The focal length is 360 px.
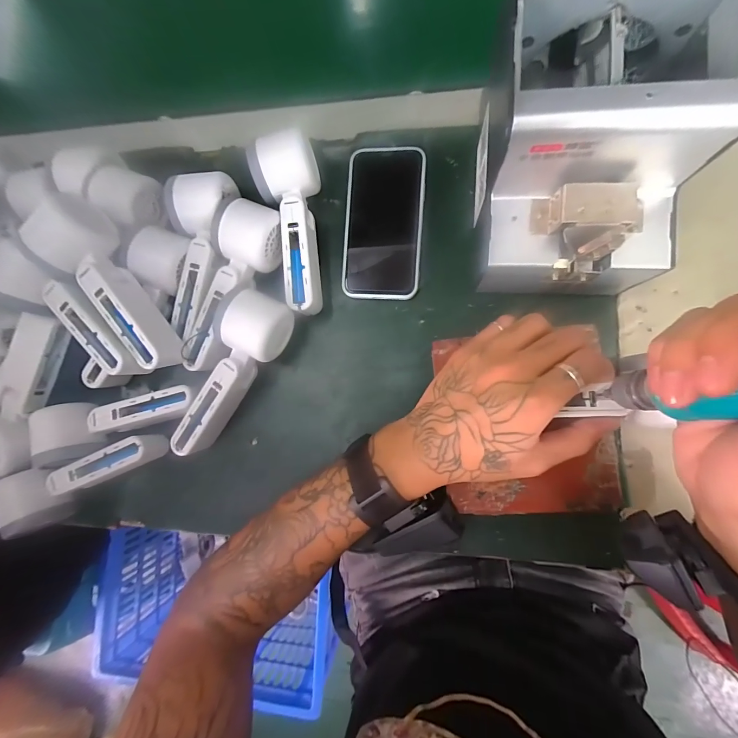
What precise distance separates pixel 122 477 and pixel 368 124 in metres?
0.447

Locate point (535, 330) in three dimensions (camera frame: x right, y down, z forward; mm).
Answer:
(114, -27, 251)

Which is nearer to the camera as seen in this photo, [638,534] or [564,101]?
[564,101]

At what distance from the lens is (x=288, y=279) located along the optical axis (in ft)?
1.105

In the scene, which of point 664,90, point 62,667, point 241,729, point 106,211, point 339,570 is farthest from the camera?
point 62,667

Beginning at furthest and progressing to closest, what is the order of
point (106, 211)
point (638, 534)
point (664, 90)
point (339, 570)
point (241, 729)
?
1. point (339, 570)
2. point (106, 211)
3. point (241, 729)
4. point (638, 534)
5. point (664, 90)

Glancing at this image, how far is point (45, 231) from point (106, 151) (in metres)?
0.124

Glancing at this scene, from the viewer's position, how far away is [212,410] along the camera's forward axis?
33.9cm

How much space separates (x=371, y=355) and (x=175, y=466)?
0.763ft

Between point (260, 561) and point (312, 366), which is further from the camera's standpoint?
point (312, 366)

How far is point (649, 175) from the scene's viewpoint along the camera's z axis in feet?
0.810

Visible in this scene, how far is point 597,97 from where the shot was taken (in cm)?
19.9

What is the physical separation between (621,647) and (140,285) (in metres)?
0.615

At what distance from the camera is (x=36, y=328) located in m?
0.350

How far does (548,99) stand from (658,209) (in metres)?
0.118

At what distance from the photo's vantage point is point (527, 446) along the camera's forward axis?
0.233 m

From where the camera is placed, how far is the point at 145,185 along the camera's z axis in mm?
364

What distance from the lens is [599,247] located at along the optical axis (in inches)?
10.00

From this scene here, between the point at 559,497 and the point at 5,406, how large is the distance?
1.679 ft

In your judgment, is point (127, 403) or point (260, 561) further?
point (127, 403)

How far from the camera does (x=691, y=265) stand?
12.35 inches

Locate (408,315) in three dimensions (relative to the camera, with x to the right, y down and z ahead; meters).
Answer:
(0.039, -0.053, 0.357)

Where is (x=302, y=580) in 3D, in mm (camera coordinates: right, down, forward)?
(-52, 165, 286)
